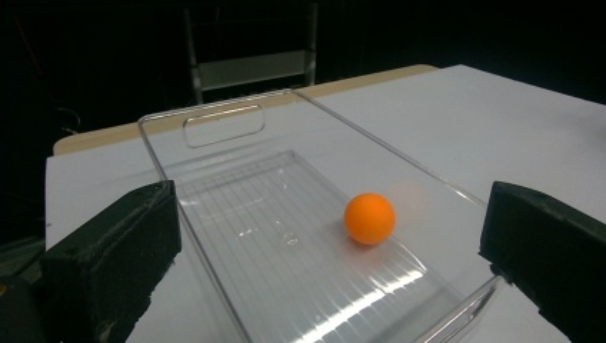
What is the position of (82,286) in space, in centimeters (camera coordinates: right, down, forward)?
(-3.8, 2.0, 5.3)

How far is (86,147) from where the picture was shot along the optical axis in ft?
1.357

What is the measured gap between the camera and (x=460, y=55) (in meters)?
1.238

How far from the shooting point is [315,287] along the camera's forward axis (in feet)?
0.747

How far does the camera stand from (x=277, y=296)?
222mm

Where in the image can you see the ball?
[370, 217]

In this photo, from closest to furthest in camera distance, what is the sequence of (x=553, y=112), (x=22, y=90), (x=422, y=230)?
1. (x=422, y=230)
2. (x=553, y=112)
3. (x=22, y=90)

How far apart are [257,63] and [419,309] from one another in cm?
189.9

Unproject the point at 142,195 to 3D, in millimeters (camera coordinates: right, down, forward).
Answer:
(-38, 6, 74)

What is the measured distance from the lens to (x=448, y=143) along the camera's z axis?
0.415 metres

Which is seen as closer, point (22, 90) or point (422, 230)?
point (422, 230)

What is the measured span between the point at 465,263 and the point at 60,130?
1323mm

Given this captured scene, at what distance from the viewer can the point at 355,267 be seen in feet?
0.798

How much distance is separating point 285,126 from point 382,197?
0.229 meters

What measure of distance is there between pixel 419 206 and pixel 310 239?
4.67 inches

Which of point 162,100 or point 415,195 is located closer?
point 415,195

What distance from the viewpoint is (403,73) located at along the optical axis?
716mm

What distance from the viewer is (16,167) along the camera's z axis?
0.997 meters
